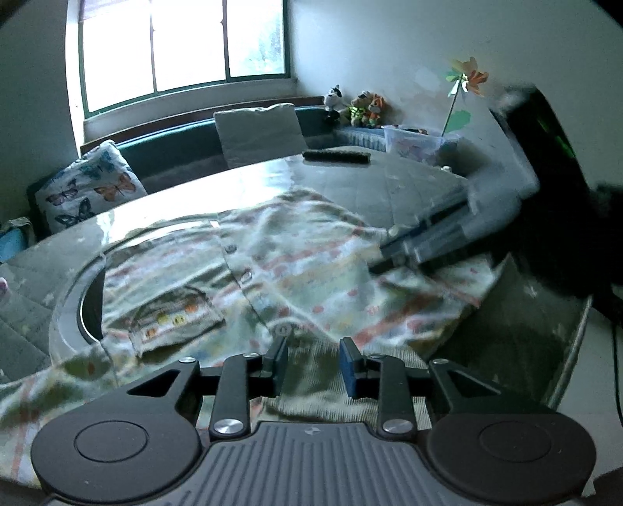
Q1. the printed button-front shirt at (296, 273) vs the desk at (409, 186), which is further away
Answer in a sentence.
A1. Depth comparison of the printed button-front shirt at (296, 273) and the desk at (409, 186): the farther is the desk.

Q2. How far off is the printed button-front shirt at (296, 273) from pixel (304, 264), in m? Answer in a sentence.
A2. The real-world distance between pixel (304, 264) and the printed button-front shirt at (296, 273) is approximately 0.017 metres.

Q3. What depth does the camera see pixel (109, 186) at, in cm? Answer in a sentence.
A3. The estimated depth of pixel (109, 186) from the camera is 125.7 centimetres.

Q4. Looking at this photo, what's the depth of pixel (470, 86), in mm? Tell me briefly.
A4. From the lens, pixel (470, 86) is about 1142 millimetres away.

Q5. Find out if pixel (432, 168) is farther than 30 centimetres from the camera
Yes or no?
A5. Yes

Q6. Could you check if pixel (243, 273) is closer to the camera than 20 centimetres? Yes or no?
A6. No

